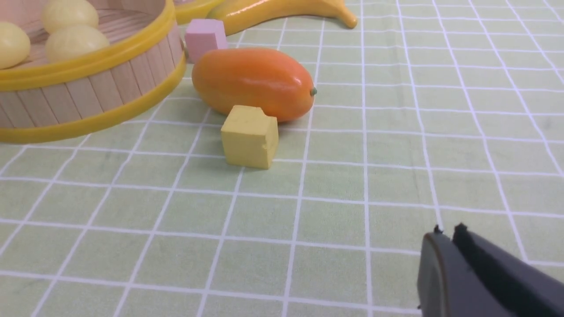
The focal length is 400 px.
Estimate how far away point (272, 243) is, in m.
0.262
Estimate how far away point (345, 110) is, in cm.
36.7
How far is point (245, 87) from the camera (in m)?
0.326
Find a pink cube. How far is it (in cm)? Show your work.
Position in the image: (204, 36)
Edge pixels: (185, 42), (225, 35)
Size in pixels = √((225 - 185)² + (42 - 35)²) = 41 px
Actual size ≈ 4.3 cm
Depth = focal length × actual size / size in pixels = 400 × 4.3 / 41 = 42.0 cm
